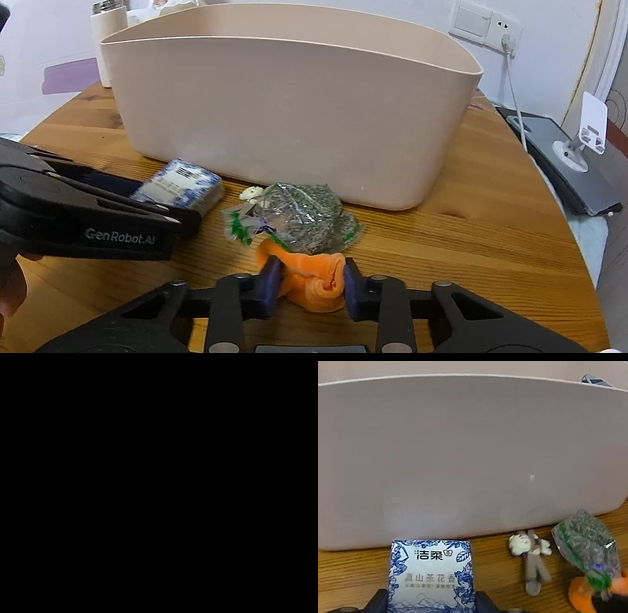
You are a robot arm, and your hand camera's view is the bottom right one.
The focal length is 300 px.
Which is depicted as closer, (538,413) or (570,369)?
(538,413)

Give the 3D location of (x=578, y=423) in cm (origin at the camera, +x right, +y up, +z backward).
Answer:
(5.6, 3.4, -14.8)

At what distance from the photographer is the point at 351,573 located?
6.69 inches

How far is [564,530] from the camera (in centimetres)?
17.7

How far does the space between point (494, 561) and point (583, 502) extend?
3.10 inches

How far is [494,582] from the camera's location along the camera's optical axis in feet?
0.589

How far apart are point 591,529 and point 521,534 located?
47mm

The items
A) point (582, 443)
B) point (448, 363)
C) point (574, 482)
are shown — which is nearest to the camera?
point (582, 443)

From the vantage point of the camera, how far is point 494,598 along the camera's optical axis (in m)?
0.171

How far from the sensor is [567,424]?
0.146 meters

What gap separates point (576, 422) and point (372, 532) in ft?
0.431

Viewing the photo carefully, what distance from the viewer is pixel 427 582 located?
0.140 m

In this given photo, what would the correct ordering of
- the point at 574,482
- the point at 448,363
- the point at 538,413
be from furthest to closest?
the point at 448,363
the point at 574,482
the point at 538,413

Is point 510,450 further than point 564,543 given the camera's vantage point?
No

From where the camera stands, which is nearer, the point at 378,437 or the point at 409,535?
the point at 378,437

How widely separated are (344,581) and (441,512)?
0.076 m

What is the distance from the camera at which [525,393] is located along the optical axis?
12.6 cm

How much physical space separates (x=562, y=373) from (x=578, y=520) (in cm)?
20.8

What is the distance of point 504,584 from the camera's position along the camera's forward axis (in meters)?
0.180

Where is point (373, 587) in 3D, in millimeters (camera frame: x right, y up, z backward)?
(-60, -60, -165)

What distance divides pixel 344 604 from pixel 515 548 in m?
0.114

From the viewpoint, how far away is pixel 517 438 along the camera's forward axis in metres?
0.144

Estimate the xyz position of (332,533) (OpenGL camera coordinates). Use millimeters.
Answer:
(-83, -27, -161)
